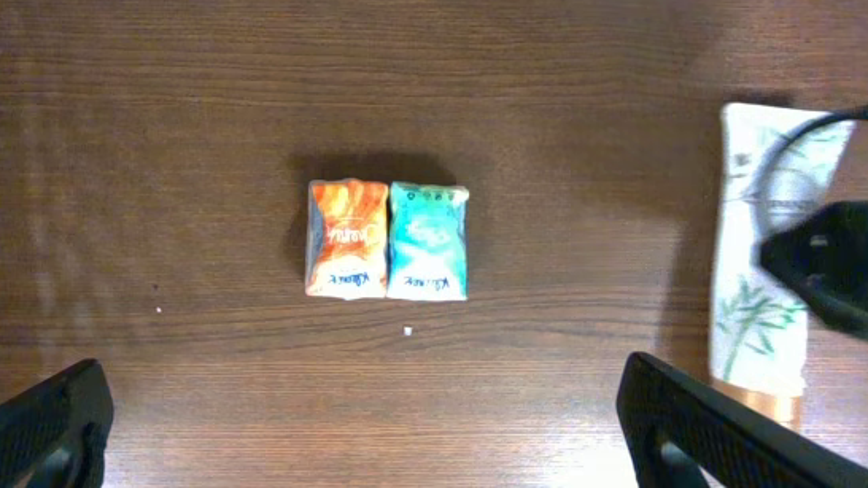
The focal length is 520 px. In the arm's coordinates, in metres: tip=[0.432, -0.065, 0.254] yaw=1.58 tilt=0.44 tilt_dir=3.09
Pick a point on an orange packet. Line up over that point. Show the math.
Orange packet: pixel (347, 212)
Spot straight below the gripper: (356, 249)
Error right in the image: about -0.007 m
Error up in the image: about 0.024 m
Image right, in the arm's axes = (cos(yaw), sin(yaw)) = (cos(1.58), sin(1.58)) = (-0.009, 1.000)
Image up, in the arm's axes = (-sin(yaw), cos(yaw)) = (-1.000, -0.009)
Move = error right * image right + error up * image up = -0.007 * (-0.009, 1.000) + 0.024 * (-1.000, -0.009) = (-0.024, -0.007) m
Target = tip + move = (0.432, -0.065) + (-0.024, -0.007) = (0.408, -0.072) m
Distance to move = sqrt((-0.024)^2 + (-0.007)^2) = 0.025 m
Lined up before the move (within 0.02 m)? 0.025 >= 0.02, so no
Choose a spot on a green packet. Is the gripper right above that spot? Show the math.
Green packet: pixel (428, 207)
Spot straight below the gripper: (356, 249)
Error right in the image: about 0.044 m
Error up in the image: about 0.028 m
Image right, in the arm's axes = (cos(yaw), sin(yaw)) = (cos(1.58), sin(1.58)) = (-0.009, 1.000)
Image up, in the arm's axes = (-sin(yaw), cos(yaw)) = (-1.000, -0.009)
Move = error right * image right + error up * image up = 0.044 * (-0.009, 1.000) + 0.028 * (-1.000, -0.009) = (-0.028, 0.044) m
Target = tip + move = (0.432, -0.065) + (-0.028, 0.044) = (0.404, -0.021) m
Distance to move = sqrt((-0.028)^2 + 0.044^2) = 0.052 m
Lined up (within 0.02 m)? 0.052 >= 0.02, so no
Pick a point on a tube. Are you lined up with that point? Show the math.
Tube: pixel (757, 312)
Spot straight below the gripper: (356, 249)
Error right in the image: about 0.286 m
Error up in the image: about -0.047 m
Image right, in the arm's axes = (cos(yaw), sin(yaw)) = (cos(1.58), sin(1.58)) = (-0.009, 1.000)
Image up, in the arm's axes = (-sin(yaw), cos(yaw)) = (-1.000, -0.009)
Move = error right * image right + error up * image up = 0.286 * (-0.009, 1.000) + (-0.047) * (-1.000, -0.009) = (0.044, 0.286) m
Target = tip + move = (0.432, -0.065) + (0.044, 0.286) = (0.476, 0.221) m
Distance to move = sqrt(0.044^2 + 0.286^2) = 0.289 m
Lined up (within 0.02 m)? 0.289 >= 0.02, so no
